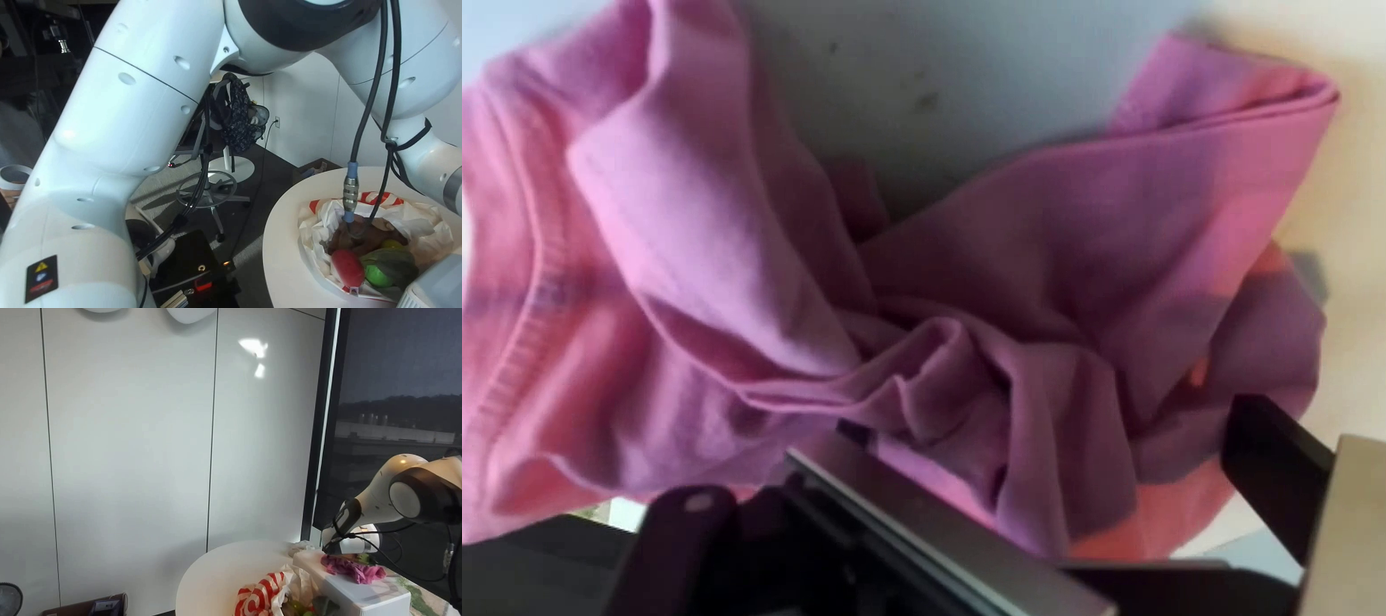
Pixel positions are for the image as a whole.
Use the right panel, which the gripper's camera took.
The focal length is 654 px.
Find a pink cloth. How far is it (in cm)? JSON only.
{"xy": [911, 355], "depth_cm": 12.6}
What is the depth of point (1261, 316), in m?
0.153
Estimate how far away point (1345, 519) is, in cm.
9.7
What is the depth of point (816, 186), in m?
0.122
